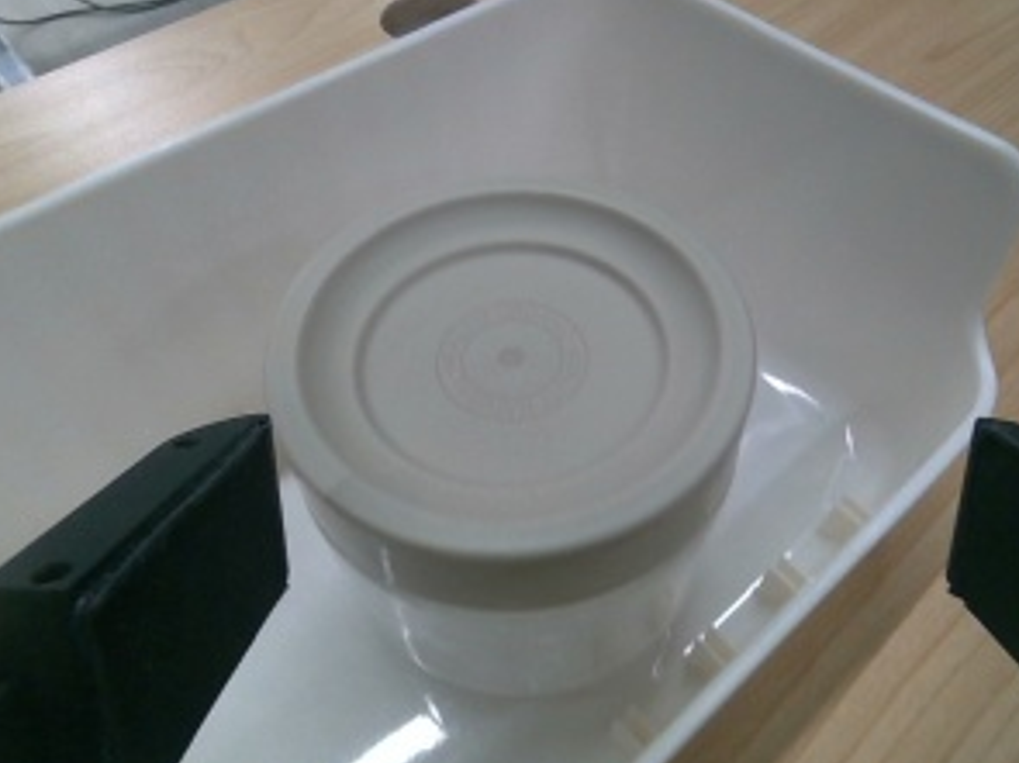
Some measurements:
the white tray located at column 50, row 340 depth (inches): 6.1
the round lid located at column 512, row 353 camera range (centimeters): 12.8
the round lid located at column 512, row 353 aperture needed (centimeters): 7.4
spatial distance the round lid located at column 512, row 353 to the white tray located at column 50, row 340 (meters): 0.102
